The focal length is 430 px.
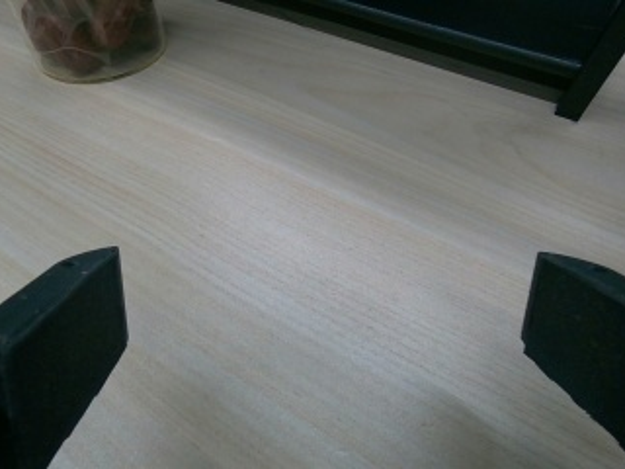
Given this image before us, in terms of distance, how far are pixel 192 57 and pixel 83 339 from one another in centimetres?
18.1

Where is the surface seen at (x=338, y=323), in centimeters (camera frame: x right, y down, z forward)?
(0.7, 2.6, 12.4)

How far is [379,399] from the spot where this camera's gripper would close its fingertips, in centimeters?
4.0

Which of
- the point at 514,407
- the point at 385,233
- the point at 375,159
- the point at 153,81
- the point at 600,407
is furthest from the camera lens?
the point at 153,81

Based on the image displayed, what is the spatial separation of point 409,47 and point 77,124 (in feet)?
0.534

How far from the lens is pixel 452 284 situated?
13.5 centimetres

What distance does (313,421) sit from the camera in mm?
107

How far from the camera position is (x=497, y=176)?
0.165 m

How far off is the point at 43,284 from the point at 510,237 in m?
0.137

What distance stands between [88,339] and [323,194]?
10.2 cm

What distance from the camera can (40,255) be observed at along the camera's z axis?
0.433ft

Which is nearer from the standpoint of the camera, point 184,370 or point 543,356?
point 543,356

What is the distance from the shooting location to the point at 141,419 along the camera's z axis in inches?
4.09

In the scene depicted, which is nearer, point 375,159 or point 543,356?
point 543,356

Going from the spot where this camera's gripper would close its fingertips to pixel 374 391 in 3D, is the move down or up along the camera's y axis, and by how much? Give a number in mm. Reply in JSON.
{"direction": "down", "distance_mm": 35}

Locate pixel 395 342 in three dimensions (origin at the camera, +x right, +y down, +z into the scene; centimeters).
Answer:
(2.3, 3.1, 12.1)

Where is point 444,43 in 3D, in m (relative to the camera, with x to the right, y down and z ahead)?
(0.063, -0.092, 0.209)

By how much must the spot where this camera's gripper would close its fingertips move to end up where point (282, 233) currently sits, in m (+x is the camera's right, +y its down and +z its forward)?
(-0.012, -0.007, 0.030)

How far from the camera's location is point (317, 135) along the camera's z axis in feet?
0.575

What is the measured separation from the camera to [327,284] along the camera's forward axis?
0.433 feet

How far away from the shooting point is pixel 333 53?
216 millimetres

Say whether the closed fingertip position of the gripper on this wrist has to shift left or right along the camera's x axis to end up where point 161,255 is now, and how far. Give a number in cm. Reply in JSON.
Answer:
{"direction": "left", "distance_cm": 5.0}

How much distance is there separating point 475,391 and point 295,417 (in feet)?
0.157

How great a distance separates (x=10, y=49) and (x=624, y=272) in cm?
28.4

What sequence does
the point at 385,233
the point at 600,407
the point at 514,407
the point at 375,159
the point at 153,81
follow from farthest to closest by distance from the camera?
the point at 153,81, the point at 375,159, the point at 385,233, the point at 514,407, the point at 600,407

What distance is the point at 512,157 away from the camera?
0.173 meters

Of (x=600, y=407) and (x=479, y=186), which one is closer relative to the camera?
(x=600, y=407)
